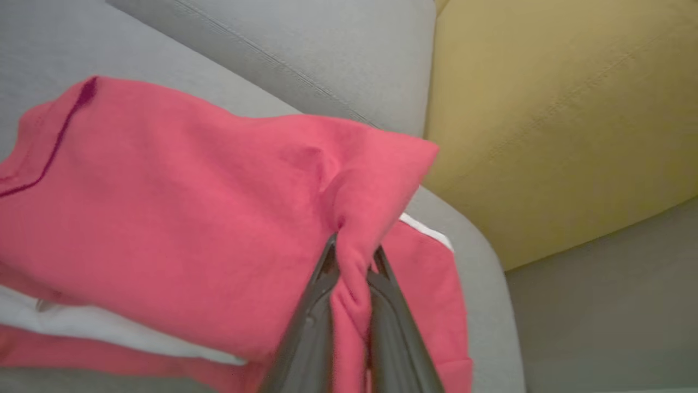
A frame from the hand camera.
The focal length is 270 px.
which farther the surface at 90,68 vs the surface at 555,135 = the surface at 555,135
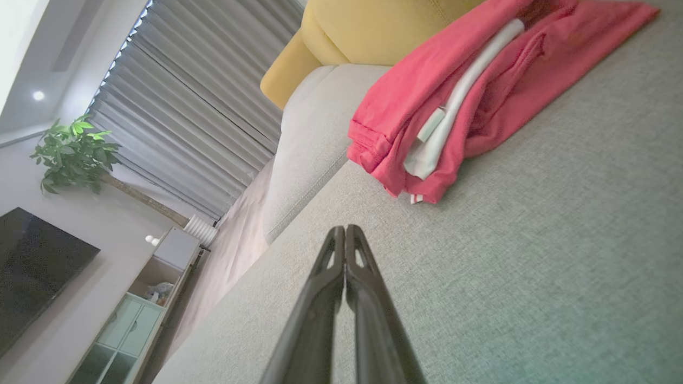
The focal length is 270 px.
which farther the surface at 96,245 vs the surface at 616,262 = the surface at 96,245
